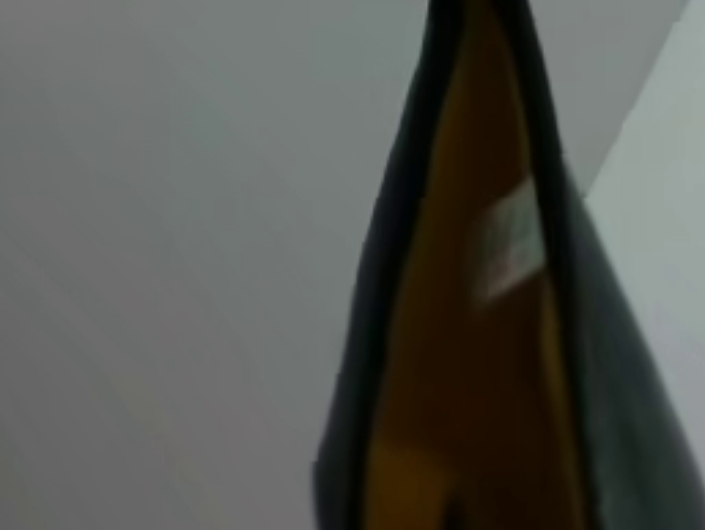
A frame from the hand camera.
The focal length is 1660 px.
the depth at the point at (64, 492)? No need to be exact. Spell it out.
seventy-two centimetres
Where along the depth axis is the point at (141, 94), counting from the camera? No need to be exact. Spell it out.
seventy centimetres
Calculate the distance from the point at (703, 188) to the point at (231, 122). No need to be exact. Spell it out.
twenty-one centimetres
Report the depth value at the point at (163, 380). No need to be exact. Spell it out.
seventy-two centimetres
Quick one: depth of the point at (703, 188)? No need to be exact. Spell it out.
seventy-three centimetres
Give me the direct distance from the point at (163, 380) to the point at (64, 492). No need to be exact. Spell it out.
six centimetres
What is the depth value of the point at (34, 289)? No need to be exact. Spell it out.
seventy centimetres
